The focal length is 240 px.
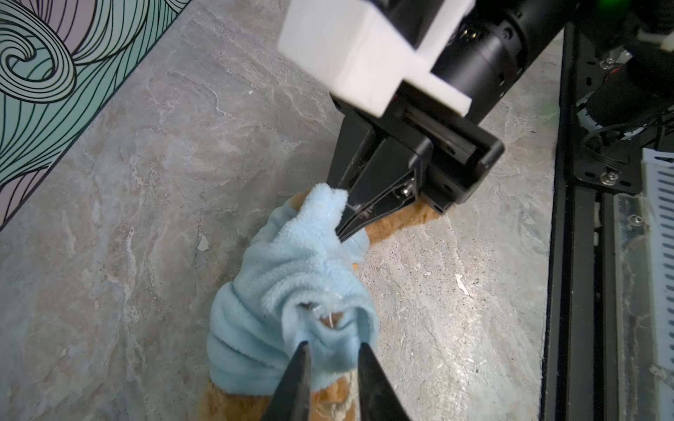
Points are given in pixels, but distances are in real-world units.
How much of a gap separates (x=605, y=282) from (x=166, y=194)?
1.784 feet

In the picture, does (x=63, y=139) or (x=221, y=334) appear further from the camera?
(x=63, y=139)

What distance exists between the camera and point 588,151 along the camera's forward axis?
0.946 ft

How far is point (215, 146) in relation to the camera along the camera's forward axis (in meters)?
0.36

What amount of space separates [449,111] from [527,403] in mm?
269

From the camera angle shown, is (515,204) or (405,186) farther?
(515,204)

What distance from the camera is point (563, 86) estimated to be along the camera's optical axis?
1.122ft

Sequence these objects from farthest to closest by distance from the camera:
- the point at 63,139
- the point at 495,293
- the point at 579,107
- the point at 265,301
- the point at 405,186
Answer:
the point at 63,139 > the point at 579,107 > the point at 495,293 > the point at 405,186 > the point at 265,301

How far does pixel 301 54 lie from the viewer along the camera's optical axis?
0.223 feet

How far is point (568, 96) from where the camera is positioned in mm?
334

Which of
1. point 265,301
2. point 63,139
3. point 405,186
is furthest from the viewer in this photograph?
point 63,139

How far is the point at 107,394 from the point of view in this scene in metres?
0.26

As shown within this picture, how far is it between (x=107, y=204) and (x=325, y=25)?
435mm

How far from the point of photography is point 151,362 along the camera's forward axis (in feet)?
0.87

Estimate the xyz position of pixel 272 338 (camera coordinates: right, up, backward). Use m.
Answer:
(-0.031, -0.059, -0.124)

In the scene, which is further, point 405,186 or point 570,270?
point 570,270

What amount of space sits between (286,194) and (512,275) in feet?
0.93

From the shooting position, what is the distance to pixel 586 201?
0.28 metres

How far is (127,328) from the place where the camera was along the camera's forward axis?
11.08 inches

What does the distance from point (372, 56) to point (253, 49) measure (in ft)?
1.55

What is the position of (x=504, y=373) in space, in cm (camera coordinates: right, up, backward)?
(17.0, -14.4, -23.2)

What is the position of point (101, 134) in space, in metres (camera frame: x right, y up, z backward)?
(-0.388, 0.130, -0.397)

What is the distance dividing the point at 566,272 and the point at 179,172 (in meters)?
0.51
